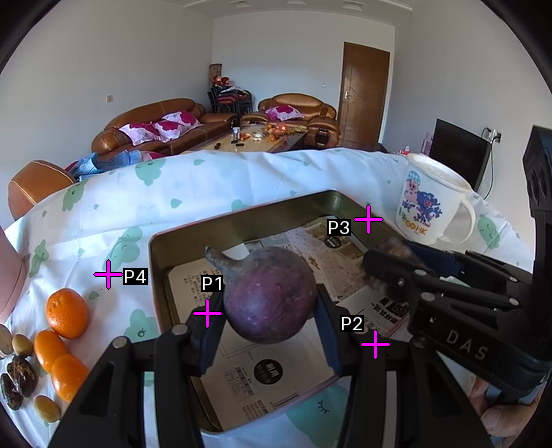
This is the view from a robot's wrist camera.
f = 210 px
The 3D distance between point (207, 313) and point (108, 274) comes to 16.7 centimetres.
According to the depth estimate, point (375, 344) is 6.4 centimetres from the camera.
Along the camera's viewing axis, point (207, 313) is 8.6 centimetres out.
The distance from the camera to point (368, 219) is 19.8 centimetres.
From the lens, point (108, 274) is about 17.2 centimetres away.
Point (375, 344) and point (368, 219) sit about 15.8 centimetres from each other.
